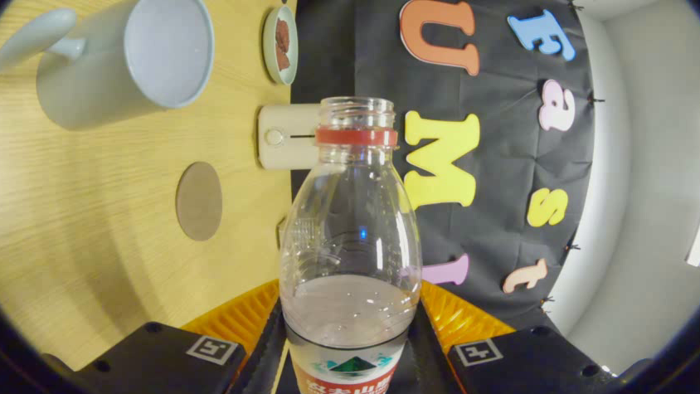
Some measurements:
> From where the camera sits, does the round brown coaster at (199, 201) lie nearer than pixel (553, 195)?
Yes
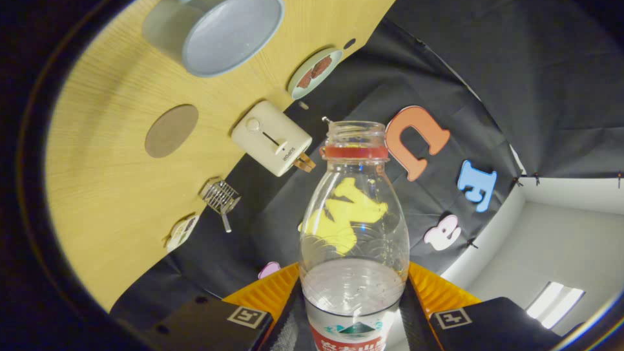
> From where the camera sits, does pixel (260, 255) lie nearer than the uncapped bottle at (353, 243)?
No
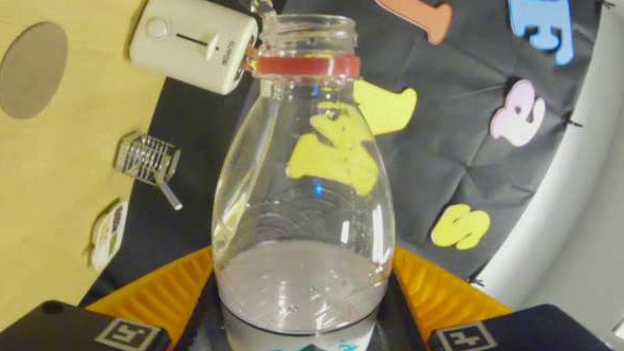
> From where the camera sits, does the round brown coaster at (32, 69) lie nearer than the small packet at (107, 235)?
Yes
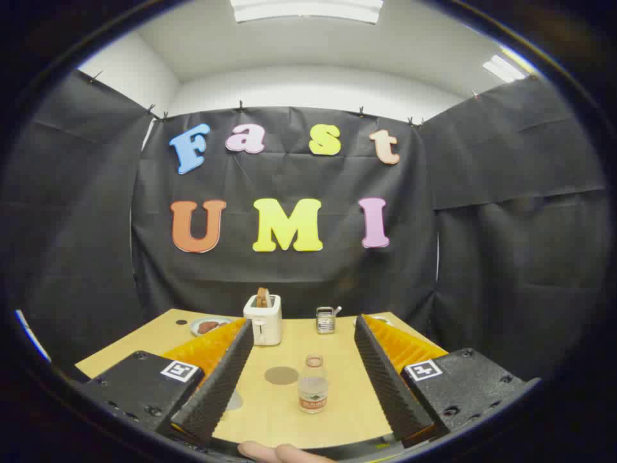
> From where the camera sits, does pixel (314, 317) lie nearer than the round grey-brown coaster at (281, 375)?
No
